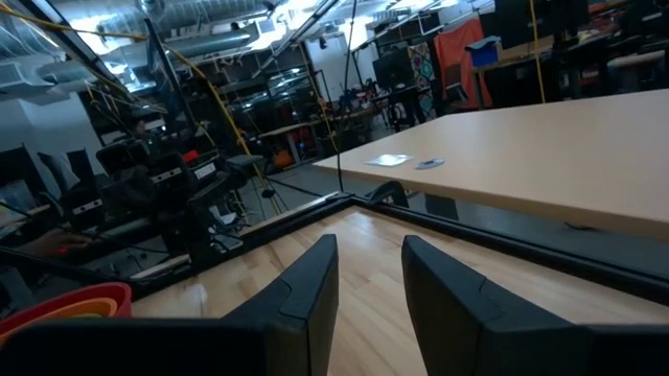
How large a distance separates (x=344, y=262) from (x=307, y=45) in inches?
217.80

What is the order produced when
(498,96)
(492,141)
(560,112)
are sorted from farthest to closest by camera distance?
(498,96)
(560,112)
(492,141)

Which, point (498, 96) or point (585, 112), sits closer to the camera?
point (585, 112)

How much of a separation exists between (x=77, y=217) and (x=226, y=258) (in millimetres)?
289

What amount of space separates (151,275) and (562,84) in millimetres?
2773

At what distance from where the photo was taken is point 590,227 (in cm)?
43.8

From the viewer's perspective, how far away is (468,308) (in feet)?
0.204

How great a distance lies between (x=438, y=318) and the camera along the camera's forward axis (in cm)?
7.6

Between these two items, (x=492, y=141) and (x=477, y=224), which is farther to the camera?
(x=492, y=141)

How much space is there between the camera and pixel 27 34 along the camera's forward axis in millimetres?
3381

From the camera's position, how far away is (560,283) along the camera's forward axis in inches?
14.53

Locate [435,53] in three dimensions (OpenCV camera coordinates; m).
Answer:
(1.170, -1.622, 4.034)

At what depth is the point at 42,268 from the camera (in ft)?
1.996

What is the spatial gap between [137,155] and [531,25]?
2.813 meters

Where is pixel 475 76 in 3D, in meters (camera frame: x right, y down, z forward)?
(1.365, -1.117, 3.344)

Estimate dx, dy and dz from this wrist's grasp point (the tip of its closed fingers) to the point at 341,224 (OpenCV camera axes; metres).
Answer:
(-0.002, 0.058, 0.640)

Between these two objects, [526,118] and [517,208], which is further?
[526,118]

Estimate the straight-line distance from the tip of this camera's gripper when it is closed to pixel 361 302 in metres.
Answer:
0.360

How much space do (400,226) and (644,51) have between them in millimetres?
2388

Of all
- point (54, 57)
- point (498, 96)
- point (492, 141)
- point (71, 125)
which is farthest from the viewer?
point (71, 125)

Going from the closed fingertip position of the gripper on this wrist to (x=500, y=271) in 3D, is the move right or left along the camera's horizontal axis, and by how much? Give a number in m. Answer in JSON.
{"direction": "right", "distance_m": 0.193}

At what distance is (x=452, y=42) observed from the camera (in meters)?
3.826

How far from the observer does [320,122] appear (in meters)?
5.403

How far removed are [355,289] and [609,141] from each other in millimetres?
591

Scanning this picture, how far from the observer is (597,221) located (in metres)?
0.431

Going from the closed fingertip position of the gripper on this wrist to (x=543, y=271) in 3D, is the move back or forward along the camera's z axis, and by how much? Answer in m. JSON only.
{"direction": "forward", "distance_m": 0.288}

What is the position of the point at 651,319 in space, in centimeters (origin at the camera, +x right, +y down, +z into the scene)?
(27.5, 11.4, 29.4)
